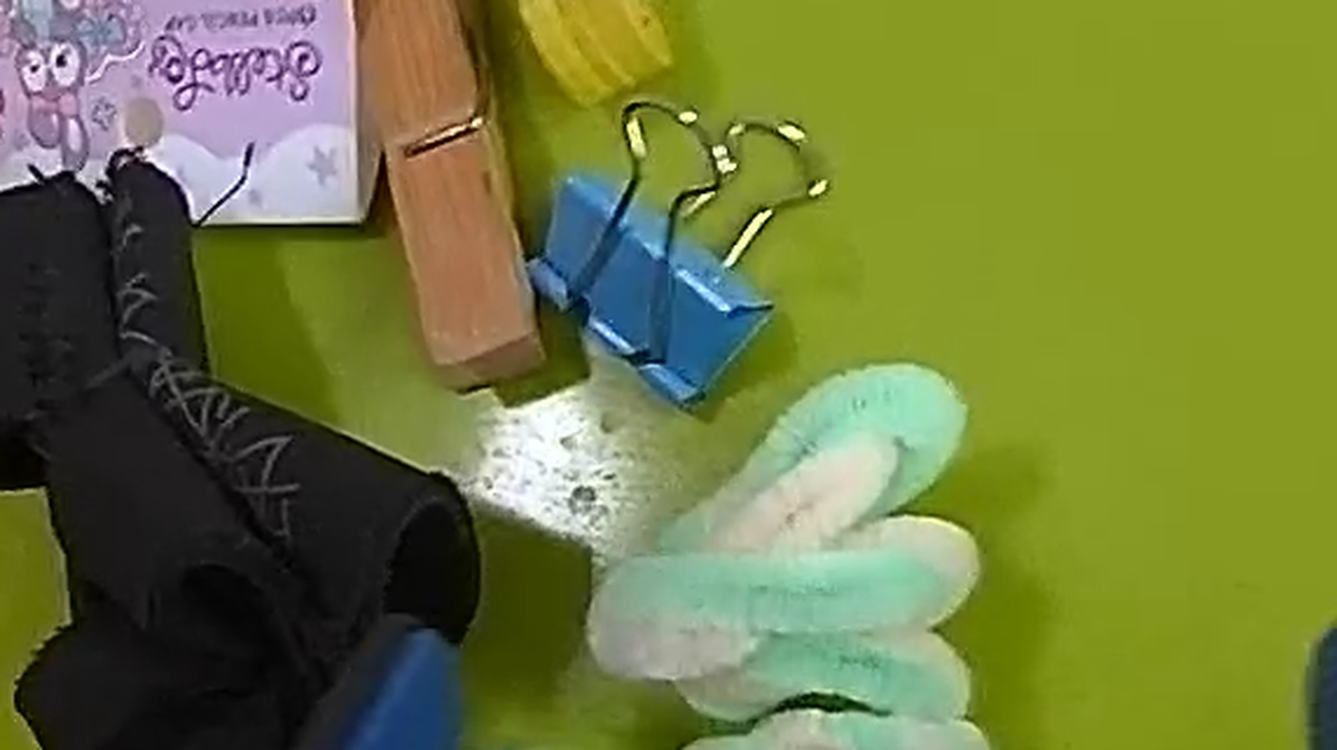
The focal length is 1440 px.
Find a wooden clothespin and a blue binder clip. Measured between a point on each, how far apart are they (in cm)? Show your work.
Wooden clothespin: at (412, 40), depth ≈ 16.2 cm
Blue binder clip: at (672, 304), depth ≈ 15.3 cm
Gap across the image ≈ 4.5 cm
Depth gap = 16.2 - 15.3 = 0.9 cm
Straight-line distance = √(gap across the image² + depth gap²) = √(4.5² + 0.9²) = 4.6 cm
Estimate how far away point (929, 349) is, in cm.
15.8
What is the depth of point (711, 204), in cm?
16.6
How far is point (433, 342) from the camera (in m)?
0.153
